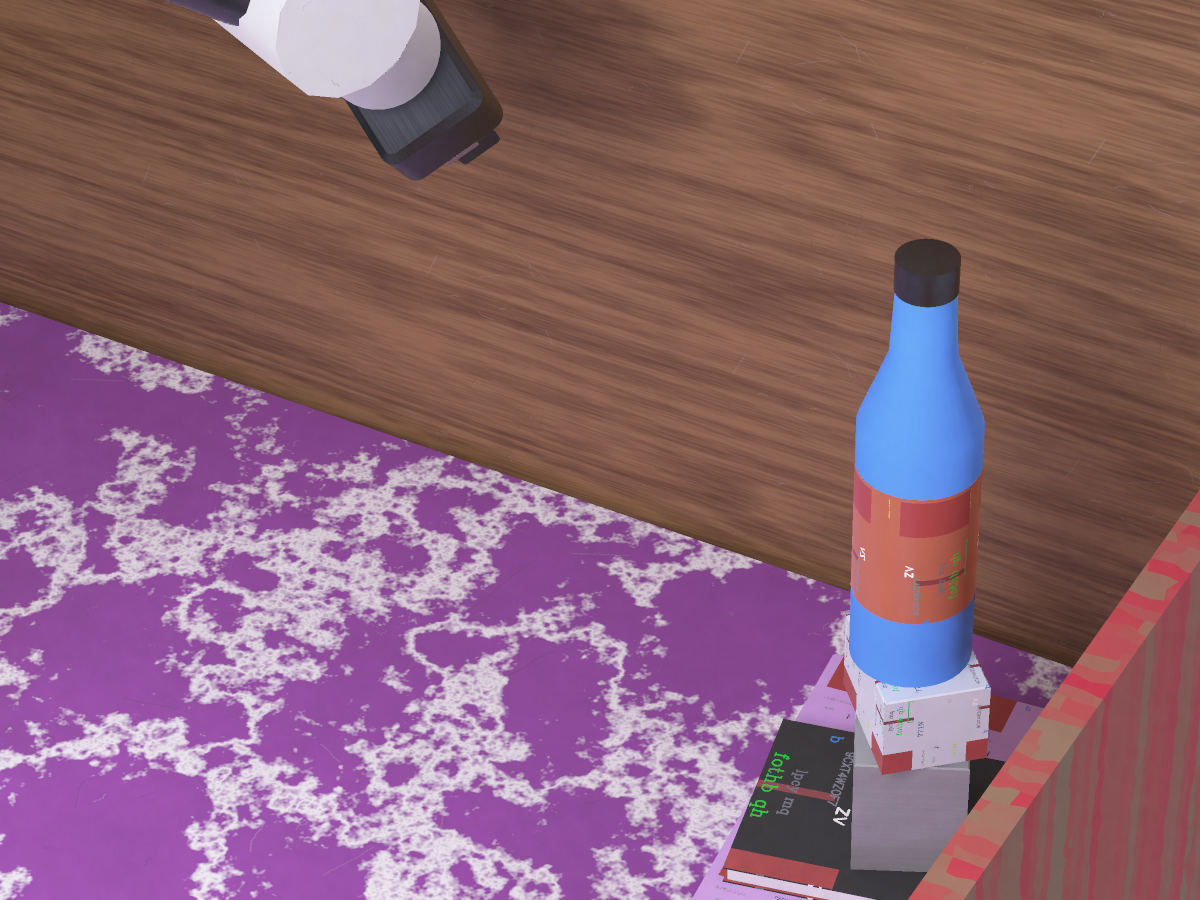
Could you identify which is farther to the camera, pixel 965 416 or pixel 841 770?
pixel 841 770

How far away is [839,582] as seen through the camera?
209.4 cm

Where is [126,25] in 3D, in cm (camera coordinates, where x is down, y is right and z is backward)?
(-24.2, -27.0, -213.9)

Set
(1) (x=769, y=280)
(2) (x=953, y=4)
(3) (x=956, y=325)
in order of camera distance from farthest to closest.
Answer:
(1) (x=769, y=280), (2) (x=953, y=4), (3) (x=956, y=325)

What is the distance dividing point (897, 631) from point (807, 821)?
0.525ft

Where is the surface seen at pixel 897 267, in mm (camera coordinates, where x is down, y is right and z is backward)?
(-82, 134, -1690)

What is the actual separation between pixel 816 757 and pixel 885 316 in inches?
9.21

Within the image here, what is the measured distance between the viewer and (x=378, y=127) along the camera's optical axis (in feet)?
5.953

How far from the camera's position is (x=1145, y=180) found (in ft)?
6.027

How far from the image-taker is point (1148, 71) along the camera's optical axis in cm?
180.1

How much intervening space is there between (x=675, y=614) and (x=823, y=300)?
205 mm

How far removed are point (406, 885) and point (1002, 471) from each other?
38.5 centimetres

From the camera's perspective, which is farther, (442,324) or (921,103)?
(442,324)

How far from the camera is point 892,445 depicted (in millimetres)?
1727

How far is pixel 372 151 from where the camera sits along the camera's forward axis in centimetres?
209.5

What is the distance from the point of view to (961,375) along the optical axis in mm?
1724

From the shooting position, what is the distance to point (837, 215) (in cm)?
194.9
